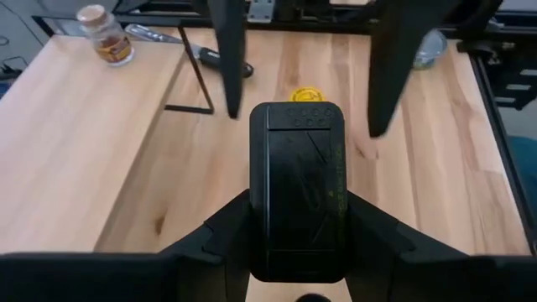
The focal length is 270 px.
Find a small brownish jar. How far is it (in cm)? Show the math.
Pixel: (101, 28)
Edge pixels: (92, 42), (120, 25)
Size in the image = √((120 − 92)² + (42 − 25)²) = 33 px
True size ≈ 3.7 cm
Depth = focal length × true size ÷ size in the image = 270 × 3.7 ÷ 33 = 30.3 cm
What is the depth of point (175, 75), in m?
0.34
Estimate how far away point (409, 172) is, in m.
0.41
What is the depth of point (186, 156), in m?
0.45
